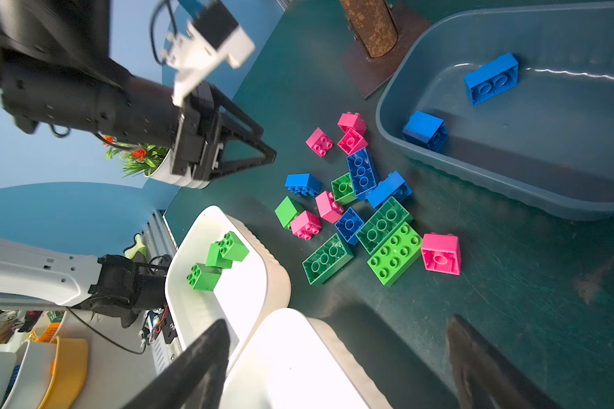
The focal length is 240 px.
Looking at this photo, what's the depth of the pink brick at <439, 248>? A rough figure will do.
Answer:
9 inches.
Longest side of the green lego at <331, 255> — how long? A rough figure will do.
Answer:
3 inches.
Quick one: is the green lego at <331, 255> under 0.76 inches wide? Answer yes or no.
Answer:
No.
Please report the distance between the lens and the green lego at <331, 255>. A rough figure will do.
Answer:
12 inches.
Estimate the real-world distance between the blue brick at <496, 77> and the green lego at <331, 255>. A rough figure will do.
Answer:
11 inches.
